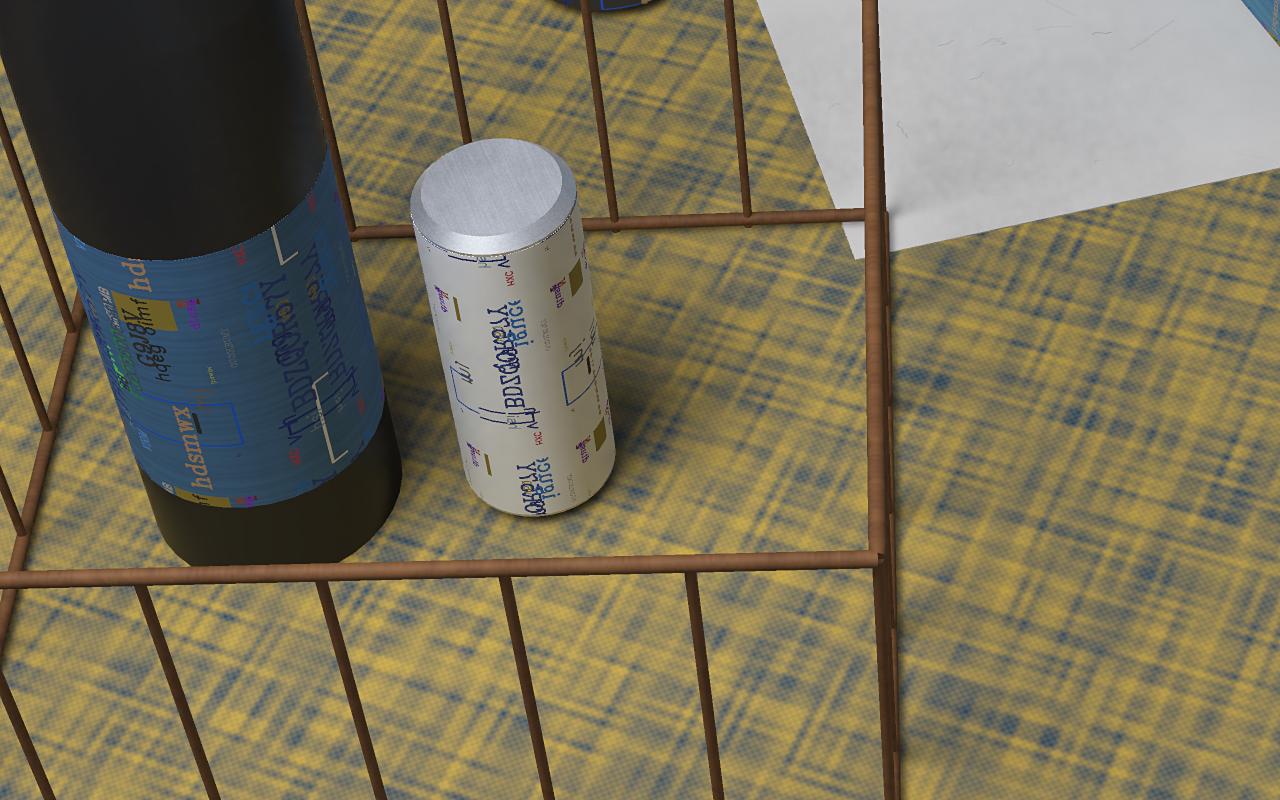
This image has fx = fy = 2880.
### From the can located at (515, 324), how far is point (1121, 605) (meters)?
0.219 metres

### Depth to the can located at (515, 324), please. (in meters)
0.916 metres

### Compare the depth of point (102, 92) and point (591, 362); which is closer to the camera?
point (102, 92)

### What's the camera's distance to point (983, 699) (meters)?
0.921 metres

